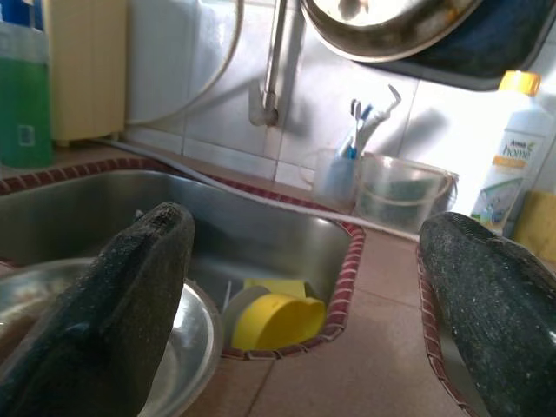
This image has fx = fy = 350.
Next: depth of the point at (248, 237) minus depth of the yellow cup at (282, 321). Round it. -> 8 inches.
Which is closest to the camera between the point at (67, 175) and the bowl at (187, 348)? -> The bowl at (187, 348).
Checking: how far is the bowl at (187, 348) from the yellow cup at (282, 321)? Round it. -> 7 inches.
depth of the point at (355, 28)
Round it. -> 18 inches.
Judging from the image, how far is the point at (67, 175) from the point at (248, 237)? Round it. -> 11 inches.
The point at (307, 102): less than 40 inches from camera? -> Yes.
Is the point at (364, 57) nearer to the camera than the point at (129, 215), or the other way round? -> The point at (364, 57).
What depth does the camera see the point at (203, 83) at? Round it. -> 25 inches.
